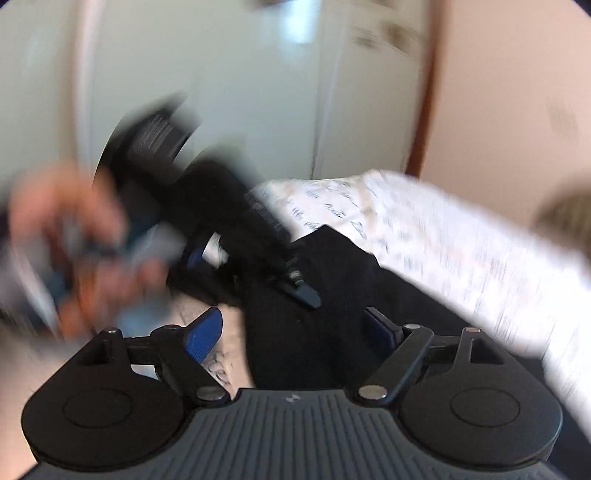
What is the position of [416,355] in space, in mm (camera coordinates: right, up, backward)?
(35, -31, -73)

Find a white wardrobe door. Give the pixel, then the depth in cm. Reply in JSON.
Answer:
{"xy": [221, 92], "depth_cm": 62.7}

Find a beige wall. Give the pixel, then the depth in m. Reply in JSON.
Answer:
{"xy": [498, 110], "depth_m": 1.044}

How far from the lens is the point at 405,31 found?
3.075 ft

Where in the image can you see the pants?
[332,295]

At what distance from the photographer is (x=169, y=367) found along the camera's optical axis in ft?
0.22

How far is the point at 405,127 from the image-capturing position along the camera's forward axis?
4.329ft

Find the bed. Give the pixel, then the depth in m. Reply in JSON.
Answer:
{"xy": [461, 251], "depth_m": 0.423}

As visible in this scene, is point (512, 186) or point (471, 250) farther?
point (512, 186)

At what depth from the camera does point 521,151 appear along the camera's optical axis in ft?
3.32

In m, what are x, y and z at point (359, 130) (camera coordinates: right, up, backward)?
(0.260, 0.525, -1.094)

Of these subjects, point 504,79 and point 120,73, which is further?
point 504,79

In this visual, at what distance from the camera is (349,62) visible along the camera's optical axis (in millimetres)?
861

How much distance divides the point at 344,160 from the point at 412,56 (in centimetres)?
70.8

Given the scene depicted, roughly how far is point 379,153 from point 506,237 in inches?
35.28

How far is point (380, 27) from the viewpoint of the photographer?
845 mm

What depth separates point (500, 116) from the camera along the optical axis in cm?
104.9

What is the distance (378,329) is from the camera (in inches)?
4.34

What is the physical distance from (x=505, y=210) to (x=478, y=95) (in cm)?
65.8

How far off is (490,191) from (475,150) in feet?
0.79

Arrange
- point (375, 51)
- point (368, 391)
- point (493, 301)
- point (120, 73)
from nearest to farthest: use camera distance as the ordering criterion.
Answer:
point (368, 391)
point (493, 301)
point (120, 73)
point (375, 51)
